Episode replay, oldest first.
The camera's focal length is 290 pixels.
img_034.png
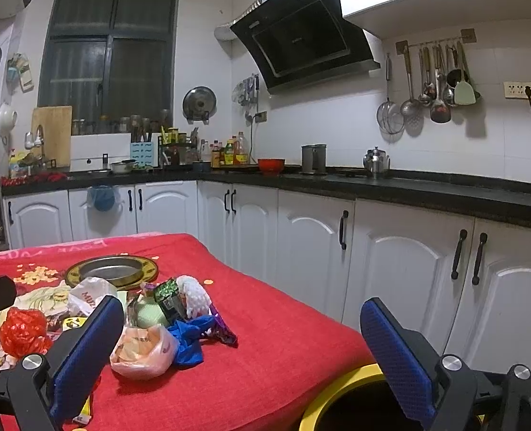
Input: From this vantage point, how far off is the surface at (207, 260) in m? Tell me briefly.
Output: Close to 0.64 metres.
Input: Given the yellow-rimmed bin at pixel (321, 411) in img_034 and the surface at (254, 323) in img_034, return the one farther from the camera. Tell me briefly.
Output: The surface at (254, 323) in img_034, by depth.
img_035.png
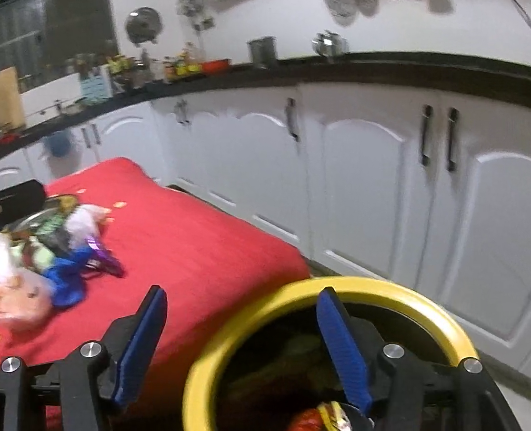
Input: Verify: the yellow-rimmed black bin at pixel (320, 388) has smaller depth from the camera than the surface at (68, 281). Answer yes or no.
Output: no
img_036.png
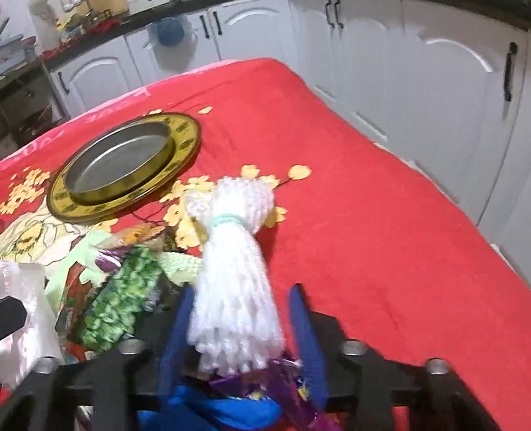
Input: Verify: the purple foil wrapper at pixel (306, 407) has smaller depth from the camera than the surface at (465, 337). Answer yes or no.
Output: yes
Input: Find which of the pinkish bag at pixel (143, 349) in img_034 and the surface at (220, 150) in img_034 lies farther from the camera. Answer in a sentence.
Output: I think the surface at (220, 150) in img_034.
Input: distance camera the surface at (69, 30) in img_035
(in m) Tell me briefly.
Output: Approximately 1.53 metres.
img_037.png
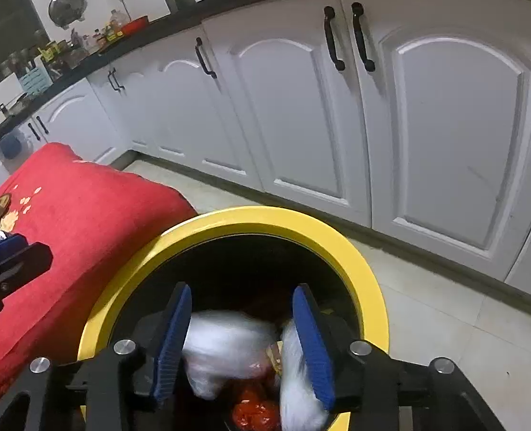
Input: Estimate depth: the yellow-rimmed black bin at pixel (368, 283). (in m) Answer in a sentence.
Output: It's roughly 0.20 metres from the lens.
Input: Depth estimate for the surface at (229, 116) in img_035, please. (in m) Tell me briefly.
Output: Somewhere near 1.05 metres.
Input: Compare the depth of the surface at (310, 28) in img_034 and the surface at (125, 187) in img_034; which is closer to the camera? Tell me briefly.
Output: Going with the surface at (310, 28) in img_034.
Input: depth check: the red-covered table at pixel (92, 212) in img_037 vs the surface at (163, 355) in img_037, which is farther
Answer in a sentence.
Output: I'd go with the red-covered table at pixel (92, 212) in img_037.
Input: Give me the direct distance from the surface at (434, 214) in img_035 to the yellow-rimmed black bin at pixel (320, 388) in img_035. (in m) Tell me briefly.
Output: About 0.44 metres apart.
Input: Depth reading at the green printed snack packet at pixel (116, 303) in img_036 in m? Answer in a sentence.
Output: I'd estimate 0.10 metres.
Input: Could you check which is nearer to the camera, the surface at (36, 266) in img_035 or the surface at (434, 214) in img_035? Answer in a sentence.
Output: I'd say the surface at (36, 266) in img_035.
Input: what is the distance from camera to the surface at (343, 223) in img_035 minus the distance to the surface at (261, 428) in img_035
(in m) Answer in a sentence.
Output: Depth difference is 0.48 metres.
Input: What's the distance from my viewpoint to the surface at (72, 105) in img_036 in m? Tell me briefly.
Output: About 1.19 metres from the camera.
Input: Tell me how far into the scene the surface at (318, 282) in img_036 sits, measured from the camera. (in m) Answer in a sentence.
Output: It's roughly 0.17 metres from the lens.
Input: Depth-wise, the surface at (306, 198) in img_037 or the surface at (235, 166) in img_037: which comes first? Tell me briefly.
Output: Closer: the surface at (306, 198) in img_037
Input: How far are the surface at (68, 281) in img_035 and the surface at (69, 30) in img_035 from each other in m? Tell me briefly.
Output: Looks like 2.36 metres.
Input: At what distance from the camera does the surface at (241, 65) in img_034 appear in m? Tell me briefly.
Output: About 2.32 metres.
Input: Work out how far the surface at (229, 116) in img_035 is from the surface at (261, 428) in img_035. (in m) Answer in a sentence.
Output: They're about 0.99 metres apart.
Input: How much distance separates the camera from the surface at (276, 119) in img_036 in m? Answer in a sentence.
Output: The depth is 0.30 metres.
